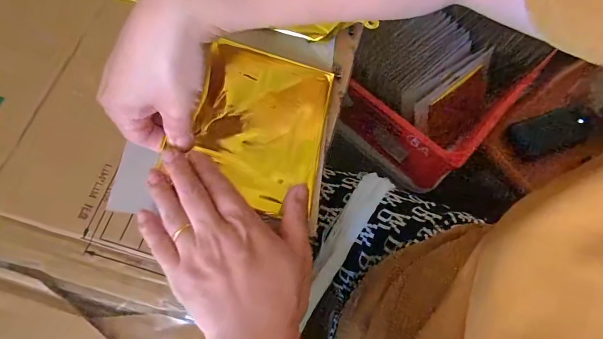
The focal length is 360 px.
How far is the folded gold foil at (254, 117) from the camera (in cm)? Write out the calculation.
Opposite edges: (279, 57), (255, 209)
True size ≈ 12.9 cm
Size in the image = √((279 − 255)² + (209 − 57)²) = 154 px
Depth = focal length × true size / size in the image = 360 × 12.9 / 154 = 30.2 cm
